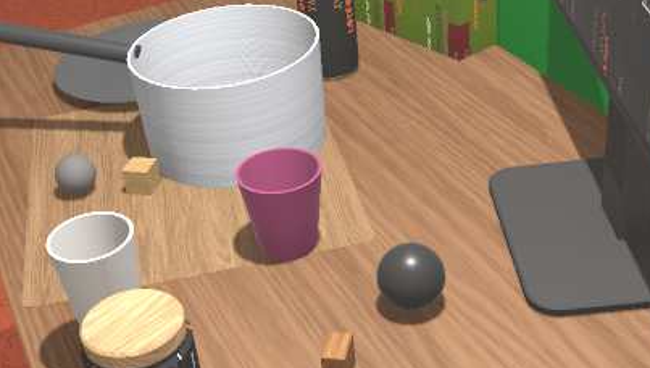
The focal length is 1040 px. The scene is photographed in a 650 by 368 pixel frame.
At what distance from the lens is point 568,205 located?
95.6 centimetres

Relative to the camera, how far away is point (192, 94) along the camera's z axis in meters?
1.00

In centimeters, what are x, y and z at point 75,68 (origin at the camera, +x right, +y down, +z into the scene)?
(-31.7, -14.6, 131.1)

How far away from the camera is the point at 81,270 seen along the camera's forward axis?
78.1cm

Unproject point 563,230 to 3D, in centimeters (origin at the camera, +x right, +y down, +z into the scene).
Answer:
(21.0, 4.1, 92.6)

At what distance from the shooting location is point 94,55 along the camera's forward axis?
43.35 inches

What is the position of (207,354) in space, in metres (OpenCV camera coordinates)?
(-0.097, 0.140, 0.842)

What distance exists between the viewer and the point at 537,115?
1.12 metres

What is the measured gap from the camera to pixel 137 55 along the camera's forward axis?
1.10m

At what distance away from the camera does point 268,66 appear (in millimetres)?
1188

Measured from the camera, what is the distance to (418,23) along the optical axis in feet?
4.19

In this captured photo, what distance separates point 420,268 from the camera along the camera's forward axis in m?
0.83
